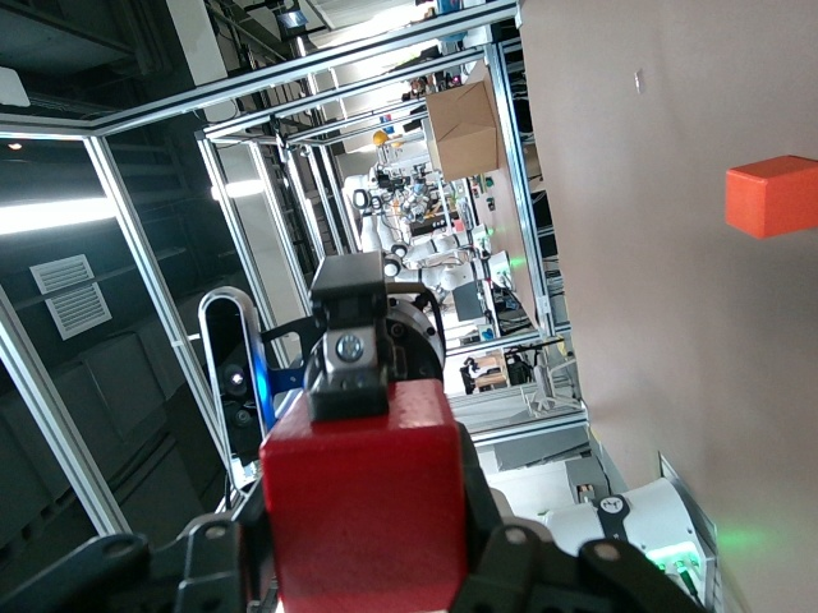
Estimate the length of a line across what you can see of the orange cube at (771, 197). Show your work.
Actual size ≈ 6.5 cm
Opposite edges: (771, 158), (771, 236)
Size in the image = 236 − 158 = 78 px
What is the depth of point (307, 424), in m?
0.13
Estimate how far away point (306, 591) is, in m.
0.12
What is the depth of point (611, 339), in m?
1.06
